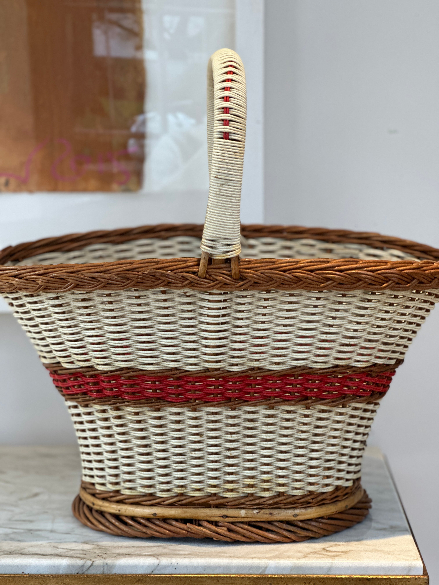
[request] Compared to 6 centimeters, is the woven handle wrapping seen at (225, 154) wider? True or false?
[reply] False
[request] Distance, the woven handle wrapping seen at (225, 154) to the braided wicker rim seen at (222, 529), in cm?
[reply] approx 34.6 centimeters
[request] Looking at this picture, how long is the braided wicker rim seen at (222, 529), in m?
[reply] 0.272 meters, roughly.
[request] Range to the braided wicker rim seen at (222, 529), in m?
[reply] The depth is 0.745 meters.
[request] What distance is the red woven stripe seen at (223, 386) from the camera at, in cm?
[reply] Roughly 72.2 centimeters.
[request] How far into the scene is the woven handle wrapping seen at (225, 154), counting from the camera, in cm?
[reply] I'd estimate 67.2 centimeters.
